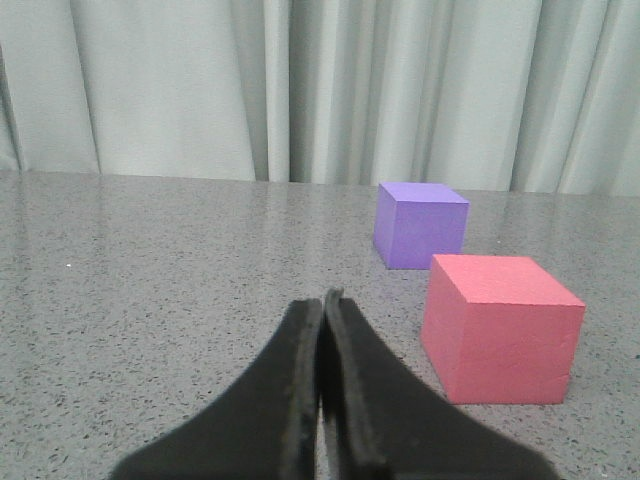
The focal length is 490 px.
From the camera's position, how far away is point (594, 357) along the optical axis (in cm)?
30.0

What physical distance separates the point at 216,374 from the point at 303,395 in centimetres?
20.0

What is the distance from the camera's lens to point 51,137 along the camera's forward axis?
1.984 feet

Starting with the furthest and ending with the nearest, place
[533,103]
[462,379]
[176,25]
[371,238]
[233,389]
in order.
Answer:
1. [533,103]
2. [176,25]
3. [371,238]
4. [462,379]
5. [233,389]

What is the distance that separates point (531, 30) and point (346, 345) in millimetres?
632

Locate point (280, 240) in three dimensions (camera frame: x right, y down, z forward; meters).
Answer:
(-0.037, 0.021, 0.448)

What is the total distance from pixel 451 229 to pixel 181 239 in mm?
233

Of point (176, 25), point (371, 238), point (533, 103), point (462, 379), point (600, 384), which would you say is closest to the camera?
point (462, 379)

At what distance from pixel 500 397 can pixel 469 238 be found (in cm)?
25.1

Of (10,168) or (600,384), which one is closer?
(600,384)

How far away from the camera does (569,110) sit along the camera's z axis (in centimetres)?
65.4

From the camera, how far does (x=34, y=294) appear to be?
0.329 meters

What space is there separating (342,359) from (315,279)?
0.289 m

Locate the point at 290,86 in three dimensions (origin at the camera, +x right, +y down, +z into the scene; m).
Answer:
(-0.039, -0.167, 0.625)

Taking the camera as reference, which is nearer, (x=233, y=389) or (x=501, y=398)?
(x=233, y=389)

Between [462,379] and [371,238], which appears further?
[371,238]

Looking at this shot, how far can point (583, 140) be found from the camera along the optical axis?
66.4 centimetres

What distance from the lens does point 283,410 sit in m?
0.070

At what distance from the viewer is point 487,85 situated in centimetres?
63.8

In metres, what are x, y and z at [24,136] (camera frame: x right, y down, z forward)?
(-0.360, -0.099, 0.602)

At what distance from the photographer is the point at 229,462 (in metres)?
0.057

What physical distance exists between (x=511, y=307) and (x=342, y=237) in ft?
0.793

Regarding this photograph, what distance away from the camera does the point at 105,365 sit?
0.262 metres
